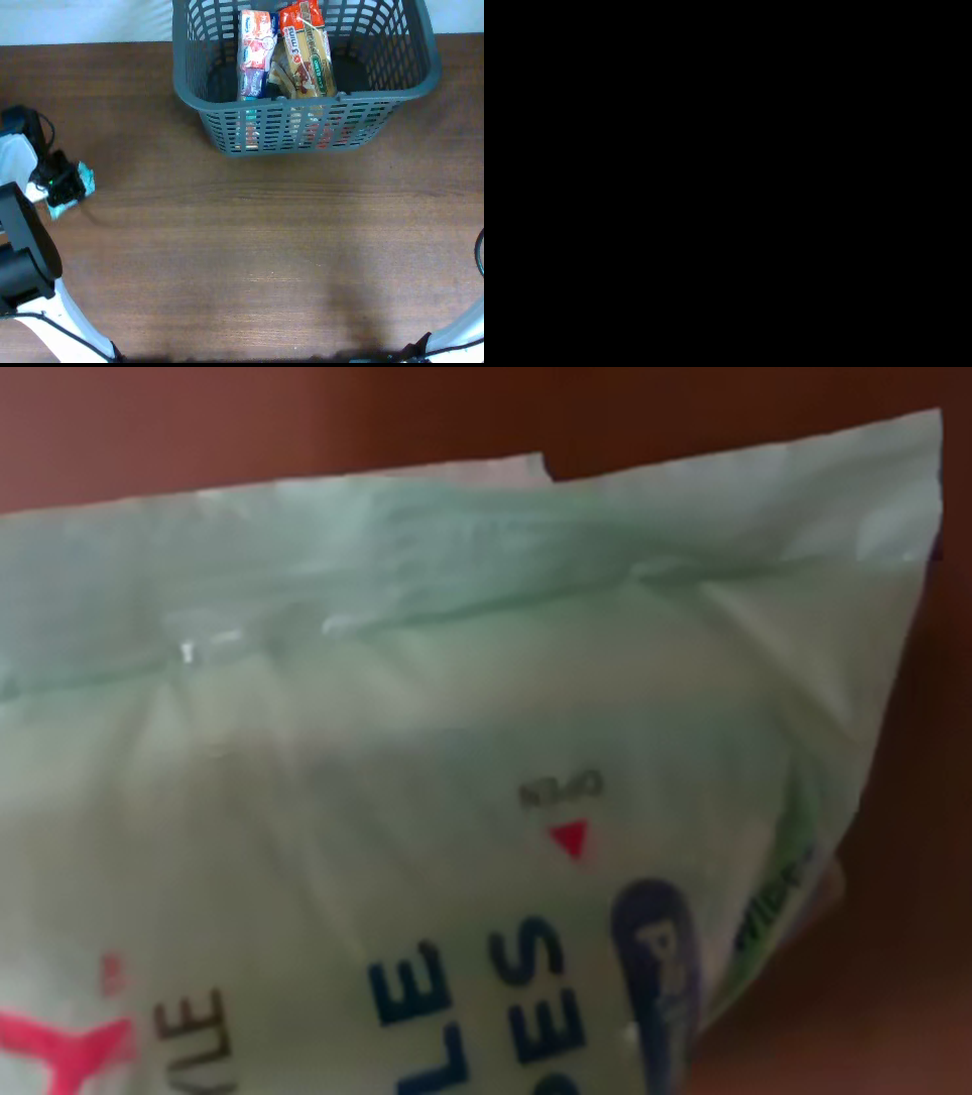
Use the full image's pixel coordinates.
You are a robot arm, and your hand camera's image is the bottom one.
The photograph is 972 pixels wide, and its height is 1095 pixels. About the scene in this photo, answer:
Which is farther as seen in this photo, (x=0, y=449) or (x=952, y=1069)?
(x=952, y=1069)

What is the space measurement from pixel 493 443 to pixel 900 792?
0.064m

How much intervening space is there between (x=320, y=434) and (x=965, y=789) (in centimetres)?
8.4

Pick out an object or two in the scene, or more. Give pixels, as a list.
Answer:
- packet [339, 829]

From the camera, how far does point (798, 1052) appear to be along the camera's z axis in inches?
4.98

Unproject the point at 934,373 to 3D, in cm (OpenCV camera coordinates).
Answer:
(4.0, -3.2, 7.6)

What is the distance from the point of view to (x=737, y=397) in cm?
7.5

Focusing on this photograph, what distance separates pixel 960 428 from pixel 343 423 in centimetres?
5.6

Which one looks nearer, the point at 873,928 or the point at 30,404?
the point at 30,404

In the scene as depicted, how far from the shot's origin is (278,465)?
7.3 cm

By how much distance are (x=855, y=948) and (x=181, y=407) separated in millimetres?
104

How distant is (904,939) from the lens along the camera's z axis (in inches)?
4.56

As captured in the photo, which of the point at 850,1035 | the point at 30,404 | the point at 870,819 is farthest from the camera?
the point at 850,1035

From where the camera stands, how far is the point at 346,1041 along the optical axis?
6.6cm

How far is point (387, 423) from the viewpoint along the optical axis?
0.239 feet

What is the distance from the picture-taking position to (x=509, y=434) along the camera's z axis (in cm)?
7.5

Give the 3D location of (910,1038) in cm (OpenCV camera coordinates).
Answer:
(6.1, 4.4, 12.7)

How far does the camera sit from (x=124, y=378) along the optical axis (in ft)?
0.222
